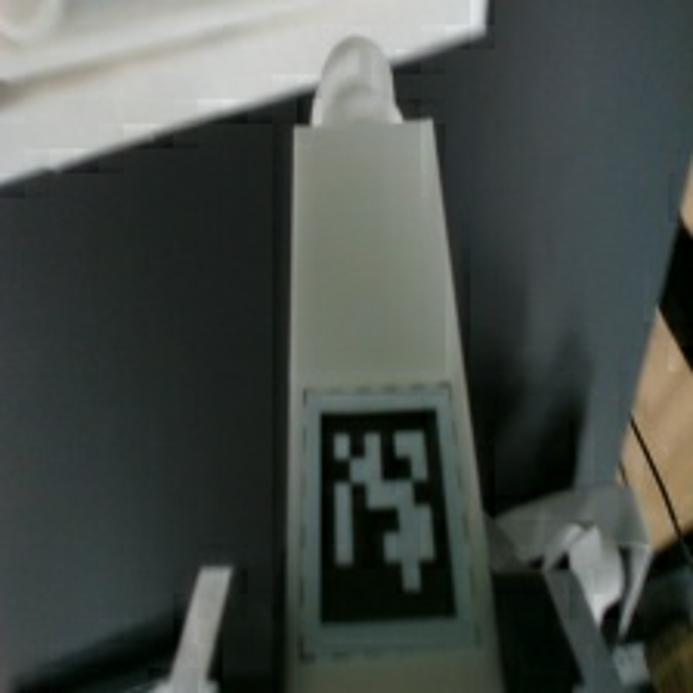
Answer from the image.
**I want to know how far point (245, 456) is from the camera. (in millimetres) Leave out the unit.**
394

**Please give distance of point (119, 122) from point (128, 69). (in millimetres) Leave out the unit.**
17

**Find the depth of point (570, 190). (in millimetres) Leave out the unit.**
341

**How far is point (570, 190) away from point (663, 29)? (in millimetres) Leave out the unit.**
75

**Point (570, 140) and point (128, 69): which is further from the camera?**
point (570, 140)

